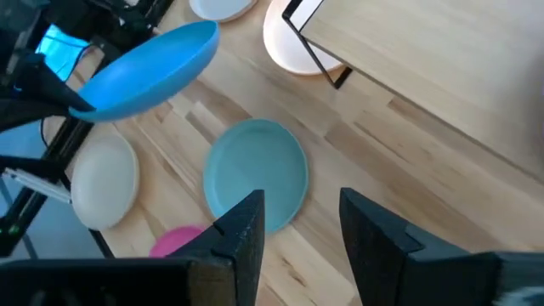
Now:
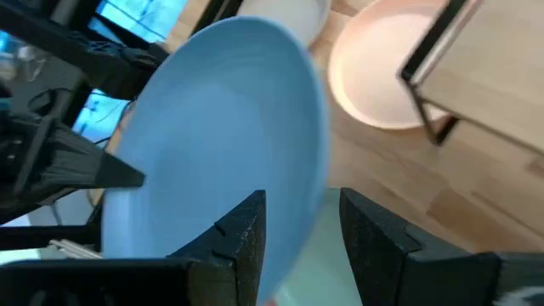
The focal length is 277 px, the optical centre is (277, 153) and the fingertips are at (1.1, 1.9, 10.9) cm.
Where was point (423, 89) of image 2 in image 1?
[305, 31]
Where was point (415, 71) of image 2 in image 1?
[292, 14]
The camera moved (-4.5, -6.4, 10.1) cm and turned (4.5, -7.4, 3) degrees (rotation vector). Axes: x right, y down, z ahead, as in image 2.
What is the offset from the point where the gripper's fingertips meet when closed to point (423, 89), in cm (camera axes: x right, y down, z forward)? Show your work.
Match in image 1: (305, 31)
Lens distortion: small
Corrected for the turn = (305, 31) rotated by (-4.5, 7.4, -3) degrees = (335, 52)
Shift in x = 335 − 423 = -88 px
Pixels from centre = 335 − 277 = 58 px
Depth = (focal length × move right − pixels from centre × move ahead) ÷ shift = (277 × (-4.5) − 58 × 10.1) ÷ (-88) = (-1246.5 − 585.8) ÷ (-88) = -1832.3 ÷ (-88) = 20.8 cm
Right of the camera = (x − centre x) × depth ÷ focal length = (423 − 277) × 20.8 ÷ 277 = 11.0 cm
Down from the camera = (y − centre y) × depth ÷ focal length = (89 − 153) × 20.8 ÷ 277 = -4.8 cm
From the fingertips = (right, down, depth) − fingertips = (11.0, -4.8, 20.8) − (1.1, 1.9, 10.9) = (9.9, -6.7, 9.9) cm
Between the fingers? no
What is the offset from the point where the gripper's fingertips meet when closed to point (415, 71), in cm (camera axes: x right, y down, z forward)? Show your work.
Match in image 1: (292, 14)
Lens distortion: small
Corrected for the turn = (292, 14) rotated by (-4.5, 7.4, -3) degrees = (321, 37)
Shift in x = 321 − 415 = -94 px
Pixels from centre = 321 − 277 = 44 px
Depth = (focal length × move right − pixels from centre × move ahead) ÷ shift = (277 × (-4.5) − 44 × 10.1) ÷ (-94) = (-1246.5 − 444.4) ÷ (-94) = -1690.9 ÷ (-94) = 18.0 cm
Right of the camera = (x − centre x) × depth ÷ focal length = (415 − 277) × 18.0 ÷ 277 = 9.0 cm
Down from the camera = (y − centre y) × depth ÷ focal length = (71 − 153) × 18.0 ÷ 277 = -5.3 cm
From the fingertips = (right, down, depth) − fingertips = (9.0, -5.3, 18.0) − (1.1, 1.9, 10.9) = (7.9, -7.2, 7.1) cm
Between the fingers? no
